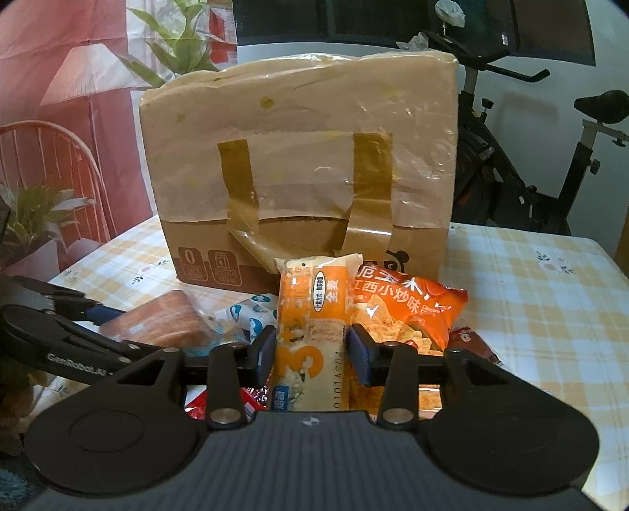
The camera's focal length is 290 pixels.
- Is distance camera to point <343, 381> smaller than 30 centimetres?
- Yes
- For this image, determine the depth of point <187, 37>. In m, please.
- It's 0.560 metres away.
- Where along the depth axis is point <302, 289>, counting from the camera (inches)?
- Roughly 5.5 inches.
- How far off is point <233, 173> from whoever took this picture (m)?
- About 0.235 metres.
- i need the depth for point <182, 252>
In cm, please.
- Estimated at 30.7 centimetres.
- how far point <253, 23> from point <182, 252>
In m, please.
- About 1.339 metres, straight-line.
